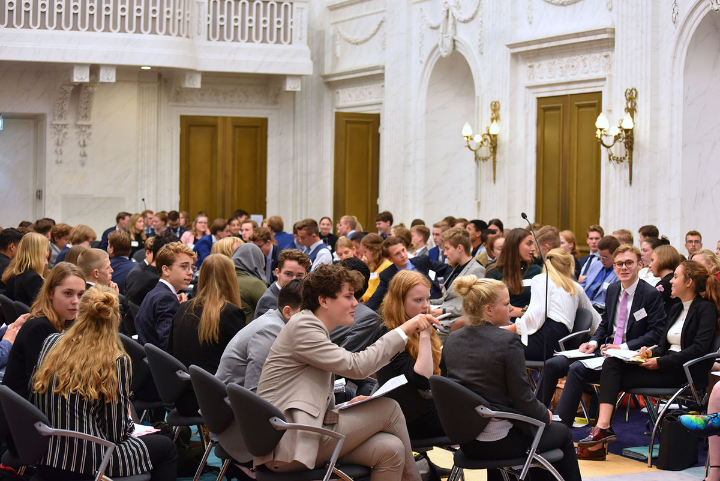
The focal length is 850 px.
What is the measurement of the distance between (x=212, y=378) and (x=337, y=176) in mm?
10788

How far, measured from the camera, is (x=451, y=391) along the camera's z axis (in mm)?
3891

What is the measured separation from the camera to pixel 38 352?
4.02 metres

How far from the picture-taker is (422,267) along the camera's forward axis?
8297 mm

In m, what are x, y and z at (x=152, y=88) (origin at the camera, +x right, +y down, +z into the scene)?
(-3.78, -2.77, 15.48)

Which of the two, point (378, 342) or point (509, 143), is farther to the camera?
point (509, 143)

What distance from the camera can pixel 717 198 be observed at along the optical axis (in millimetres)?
9953

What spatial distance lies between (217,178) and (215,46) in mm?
2565

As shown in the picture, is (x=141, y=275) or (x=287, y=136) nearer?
(x=141, y=275)

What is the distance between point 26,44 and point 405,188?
651 centimetres

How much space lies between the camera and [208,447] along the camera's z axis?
4.49 m

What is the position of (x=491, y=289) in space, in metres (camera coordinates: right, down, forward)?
(0.65, 0.24, 4.19)

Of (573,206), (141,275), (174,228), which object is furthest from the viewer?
(174,228)

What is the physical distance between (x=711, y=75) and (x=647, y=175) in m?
1.35

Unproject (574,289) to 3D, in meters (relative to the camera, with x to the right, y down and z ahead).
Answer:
(1.58, 0.36, 6.28)

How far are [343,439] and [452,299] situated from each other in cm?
300

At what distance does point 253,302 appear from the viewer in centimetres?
649

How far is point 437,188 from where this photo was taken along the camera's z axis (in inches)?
541

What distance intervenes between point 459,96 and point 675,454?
9.08 m

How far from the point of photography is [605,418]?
551cm

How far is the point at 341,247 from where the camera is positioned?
8164 millimetres

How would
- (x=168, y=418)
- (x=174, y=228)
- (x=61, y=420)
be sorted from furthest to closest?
(x=174, y=228) > (x=168, y=418) > (x=61, y=420)

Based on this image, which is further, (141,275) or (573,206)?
(573,206)
